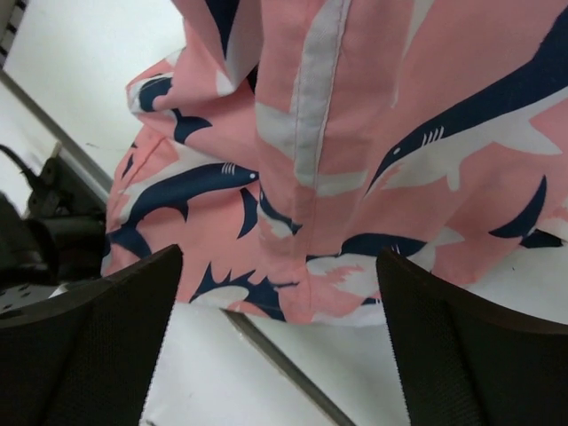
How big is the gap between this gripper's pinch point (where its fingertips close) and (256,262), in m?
0.138

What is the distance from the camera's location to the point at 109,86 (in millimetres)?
330

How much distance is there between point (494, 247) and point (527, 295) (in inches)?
1.90

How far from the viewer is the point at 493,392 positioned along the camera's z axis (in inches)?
2.54

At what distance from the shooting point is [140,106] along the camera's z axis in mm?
237

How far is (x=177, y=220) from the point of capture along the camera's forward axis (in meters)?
0.292

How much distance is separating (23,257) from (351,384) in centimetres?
25.0

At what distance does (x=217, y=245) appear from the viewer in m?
0.294

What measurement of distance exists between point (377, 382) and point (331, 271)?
0.384ft

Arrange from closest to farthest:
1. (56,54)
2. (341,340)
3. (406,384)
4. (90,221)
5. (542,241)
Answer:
(406,384)
(542,241)
(341,340)
(90,221)
(56,54)

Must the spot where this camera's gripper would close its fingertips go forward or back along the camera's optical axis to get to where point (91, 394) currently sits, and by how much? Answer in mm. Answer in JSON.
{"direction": "back", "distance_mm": 66}

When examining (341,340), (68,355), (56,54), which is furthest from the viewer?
(56,54)

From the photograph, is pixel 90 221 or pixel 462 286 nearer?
pixel 462 286

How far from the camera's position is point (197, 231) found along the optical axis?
0.984ft

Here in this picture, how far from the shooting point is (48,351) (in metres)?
0.069

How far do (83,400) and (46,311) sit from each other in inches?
0.89

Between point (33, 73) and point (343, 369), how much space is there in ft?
1.394

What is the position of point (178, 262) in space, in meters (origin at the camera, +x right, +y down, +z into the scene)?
(-0.048, 0.022, 0.147)

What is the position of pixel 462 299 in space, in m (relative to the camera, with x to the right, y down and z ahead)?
(0.044, 0.023, 0.089)

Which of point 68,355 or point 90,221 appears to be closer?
point 68,355

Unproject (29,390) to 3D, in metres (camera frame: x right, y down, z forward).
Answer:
(-0.049, 0.034, 0.065)

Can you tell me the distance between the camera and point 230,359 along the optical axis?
0.295 metres

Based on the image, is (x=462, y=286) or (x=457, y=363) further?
(x=462, y=286)

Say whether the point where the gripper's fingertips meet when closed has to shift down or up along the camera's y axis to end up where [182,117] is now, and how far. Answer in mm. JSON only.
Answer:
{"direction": "up", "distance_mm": 85}

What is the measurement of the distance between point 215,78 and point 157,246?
0.517ft

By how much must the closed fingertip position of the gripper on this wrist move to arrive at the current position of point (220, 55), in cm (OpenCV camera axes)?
(-3.2, -10.2, 3.7)

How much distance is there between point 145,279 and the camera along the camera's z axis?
113mm
